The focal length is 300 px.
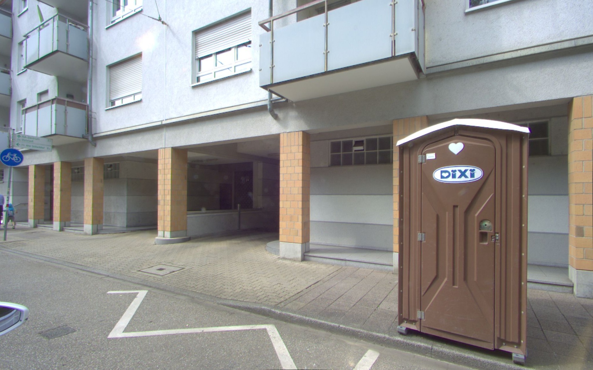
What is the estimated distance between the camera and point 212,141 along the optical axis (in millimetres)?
8174

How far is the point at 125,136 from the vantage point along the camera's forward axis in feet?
33.8

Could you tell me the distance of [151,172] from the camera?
13.4 metres

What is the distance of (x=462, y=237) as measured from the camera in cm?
296

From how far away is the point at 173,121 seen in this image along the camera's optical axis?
8873 mm

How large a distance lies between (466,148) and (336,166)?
5.85 metres

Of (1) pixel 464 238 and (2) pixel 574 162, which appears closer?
(1) pixel 464 238

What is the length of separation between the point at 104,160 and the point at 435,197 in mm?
12339

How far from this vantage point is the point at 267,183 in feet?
43.4

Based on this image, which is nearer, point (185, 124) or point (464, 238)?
point (464, 238)

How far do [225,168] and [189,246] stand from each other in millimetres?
8689

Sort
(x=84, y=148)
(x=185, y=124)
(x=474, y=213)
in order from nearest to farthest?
(x=474, y=213) < (x=185, y=124) < (x=84, y=148)

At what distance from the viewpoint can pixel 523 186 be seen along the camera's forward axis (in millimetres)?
2724

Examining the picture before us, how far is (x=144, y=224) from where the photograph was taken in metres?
13.1

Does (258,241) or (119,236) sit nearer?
(258,241)

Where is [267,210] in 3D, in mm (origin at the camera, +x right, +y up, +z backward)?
(-1280, -844, -13246)

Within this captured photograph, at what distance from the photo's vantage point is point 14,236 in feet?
35.6

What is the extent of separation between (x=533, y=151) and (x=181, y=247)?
26.4 ft

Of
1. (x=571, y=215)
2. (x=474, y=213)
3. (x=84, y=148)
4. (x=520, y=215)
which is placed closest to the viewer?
(x=520, y=215)

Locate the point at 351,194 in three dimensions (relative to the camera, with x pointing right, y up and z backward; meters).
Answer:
(1.36, -0.08, -7.52)

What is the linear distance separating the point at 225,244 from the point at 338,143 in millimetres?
4091

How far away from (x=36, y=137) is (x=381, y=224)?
471 inches

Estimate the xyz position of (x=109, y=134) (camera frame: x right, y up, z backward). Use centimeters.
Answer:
(-659, 189, -1063)
